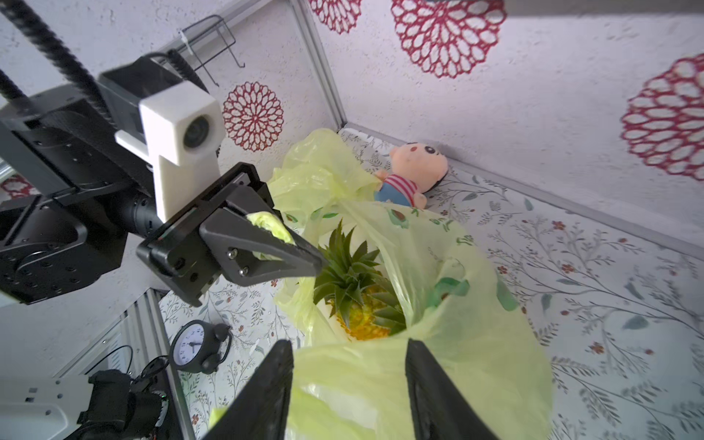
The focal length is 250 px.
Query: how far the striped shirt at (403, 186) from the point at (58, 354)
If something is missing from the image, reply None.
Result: around 90.5 cm
